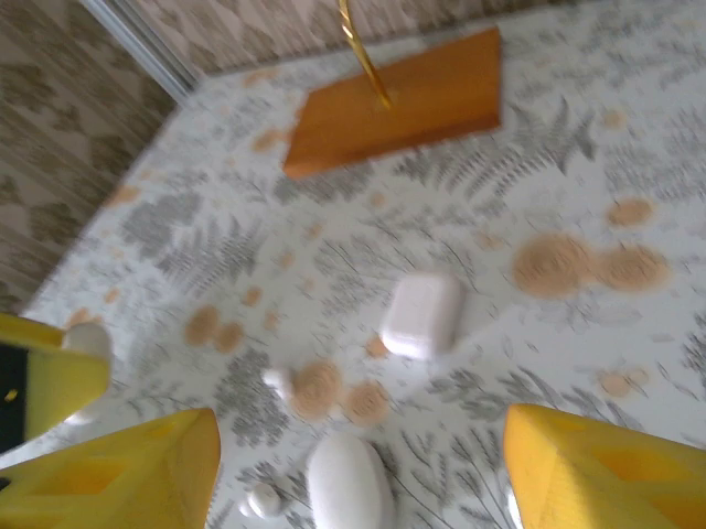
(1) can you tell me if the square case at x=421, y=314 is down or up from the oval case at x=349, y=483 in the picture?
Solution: up
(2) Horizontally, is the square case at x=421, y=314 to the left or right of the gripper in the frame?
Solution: right
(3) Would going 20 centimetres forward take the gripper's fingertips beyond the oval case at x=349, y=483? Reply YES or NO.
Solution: YES
